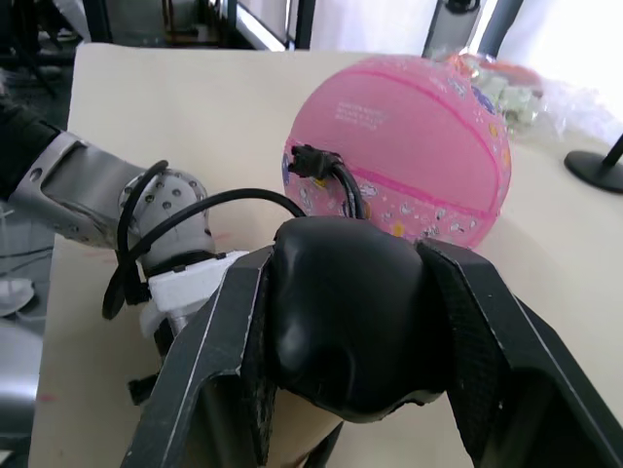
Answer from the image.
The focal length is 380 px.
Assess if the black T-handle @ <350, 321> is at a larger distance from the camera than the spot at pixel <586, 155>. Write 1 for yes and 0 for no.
0
